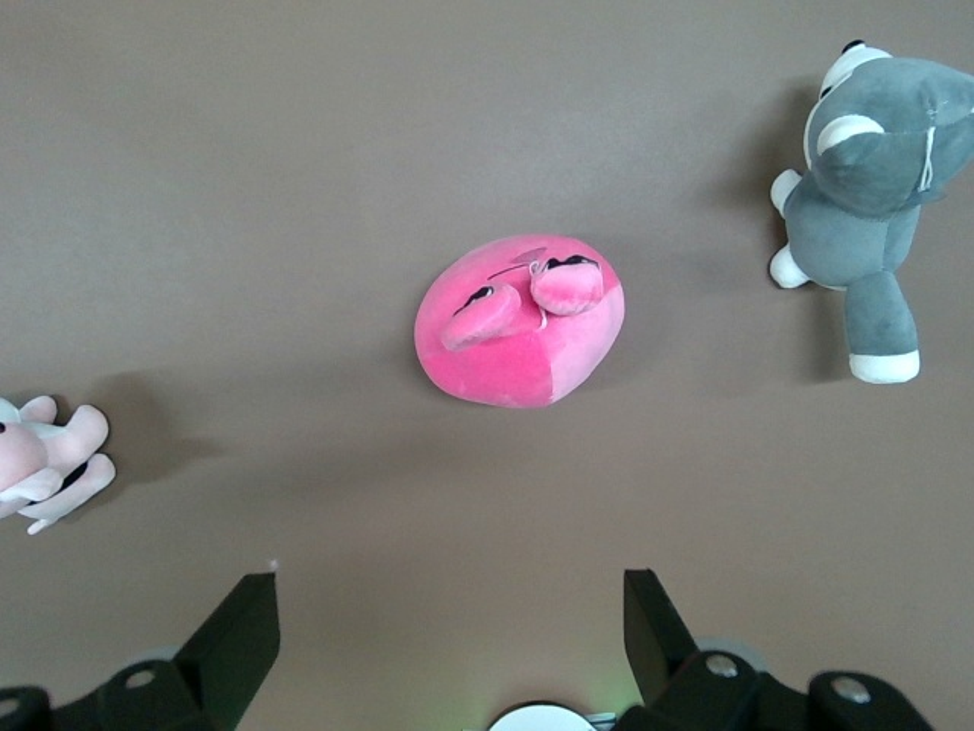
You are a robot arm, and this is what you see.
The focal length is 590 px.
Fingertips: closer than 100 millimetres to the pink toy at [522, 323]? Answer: nope
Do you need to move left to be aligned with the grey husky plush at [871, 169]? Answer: nope
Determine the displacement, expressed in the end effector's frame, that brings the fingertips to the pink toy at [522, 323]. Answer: In the gripper's frame, the offset from the fingertips to the pink toy at [522, 323] is 3.8 centimetres to the right, 6.0 centimetres up and 28.6 centimetres forward.
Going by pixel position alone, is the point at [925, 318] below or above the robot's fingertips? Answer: The point at [925, 318] appears above the robot's fingertips in the shot.
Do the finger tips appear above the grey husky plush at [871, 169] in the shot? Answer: Nope.
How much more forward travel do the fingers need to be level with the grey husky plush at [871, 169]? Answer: The grey husky plush at [871, 169] is 28.3 centimetres ahead.
